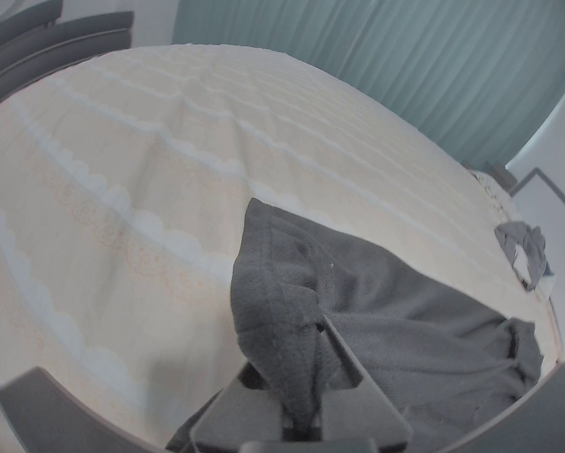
From where this photo was taken, how far away is point (x=415, y=304)? (in centimetres)
approx. 13.4 cm
Verify: point (x=440, y=150) has smaller depth from the camera than point (x=143, y=223). Answer yes or no.
no
How far off is point (x=388, y=180) from whoever took this picture? (in centimetres)
approx. 25.6 cm
point (x=155, y=227) or point (x=138, y=288) nearer to camera
point (x=138, y=288)
how far away is point (x=165, y=204) from the camera in this shot
(in centimetres)
approx. 11.5 cm
Can you measure point (x=143, y=223) to point (x=155, y=227)? (in centimetres)
approx. 0.8 cm
Judging from the image, how far is point (x=440, y=150) from point (x=415, y=304)? (in centimetres)
approx. 115.8 cm
